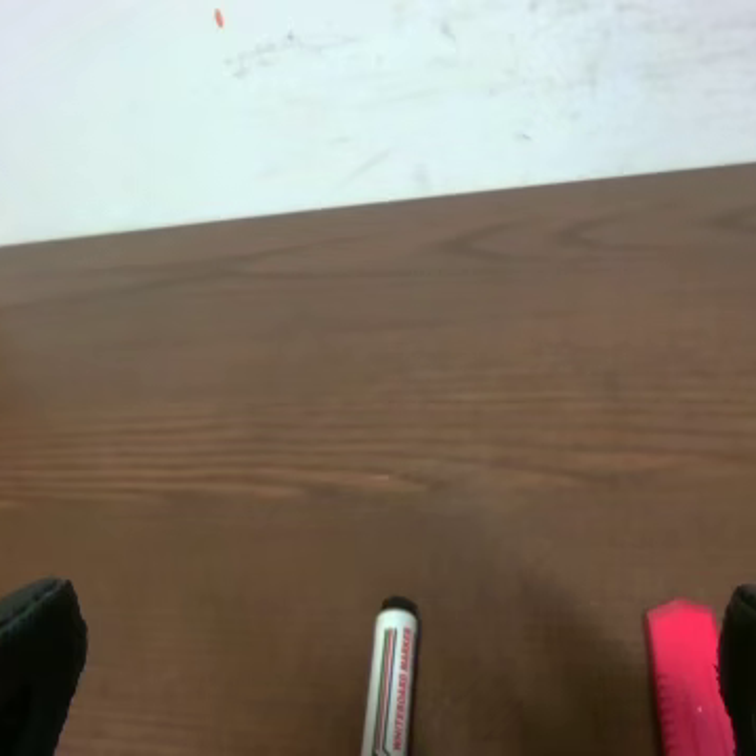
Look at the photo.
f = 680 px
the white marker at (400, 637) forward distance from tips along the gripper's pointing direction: 11 centimeters.
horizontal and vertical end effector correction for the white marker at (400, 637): 0 centimeters to the right, 12 centimeters down.
